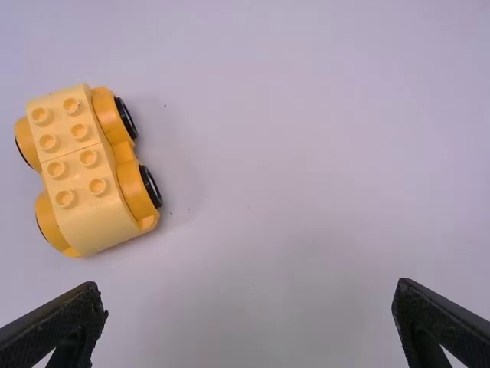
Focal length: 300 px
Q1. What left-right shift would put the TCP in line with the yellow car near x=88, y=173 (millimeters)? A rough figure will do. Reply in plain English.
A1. Something like 79 mm to the left.

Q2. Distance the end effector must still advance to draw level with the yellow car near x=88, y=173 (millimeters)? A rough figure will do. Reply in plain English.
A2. Close to 66 mm.

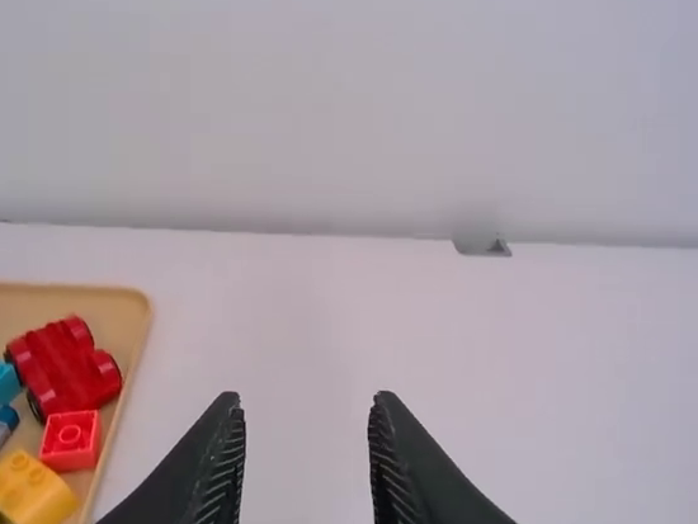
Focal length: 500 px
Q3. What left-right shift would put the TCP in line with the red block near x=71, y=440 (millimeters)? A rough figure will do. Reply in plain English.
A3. Something like 152 mm to the left.

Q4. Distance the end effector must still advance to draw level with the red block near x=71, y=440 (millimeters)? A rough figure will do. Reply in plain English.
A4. Close to 160 mm.

